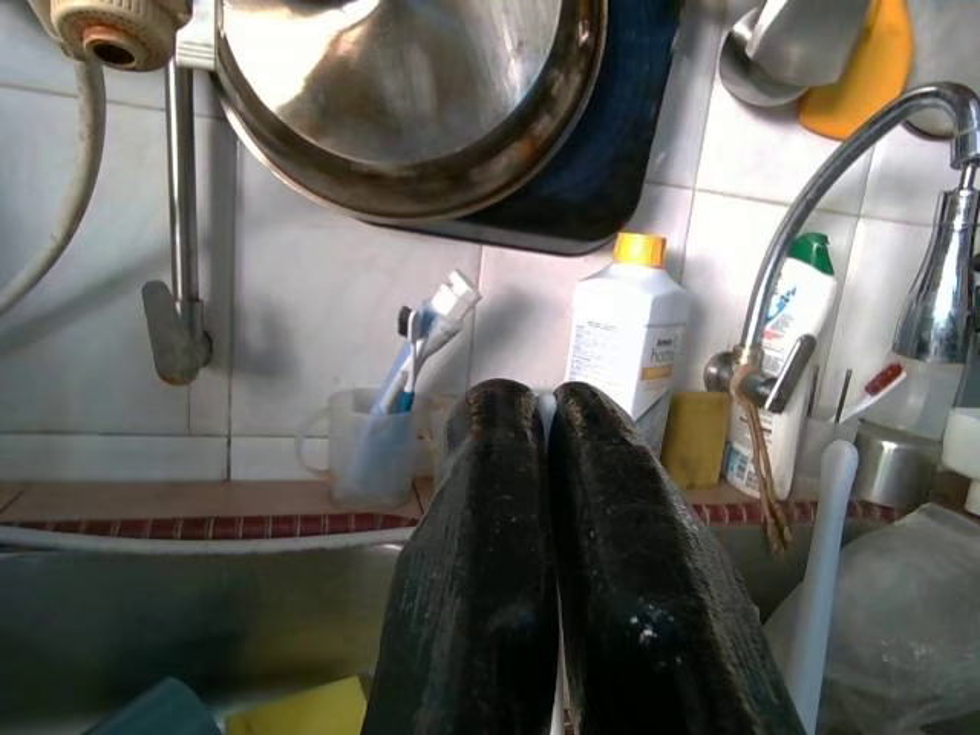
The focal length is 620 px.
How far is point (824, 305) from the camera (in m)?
0.533
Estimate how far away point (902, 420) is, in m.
0.594
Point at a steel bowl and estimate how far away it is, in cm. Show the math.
Pixel: (400, 111)
Endpoints: (225, 111), (581, 111)
Apparent span = 581 - 225 = 356 px
True span: about 24.3 cm
Depth = focal length * true span / apparent span = 620 * 24.3 / 356 = 42.3 cm
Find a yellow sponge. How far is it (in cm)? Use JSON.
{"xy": [331, 708], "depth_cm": 42.4}
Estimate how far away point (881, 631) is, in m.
0.472
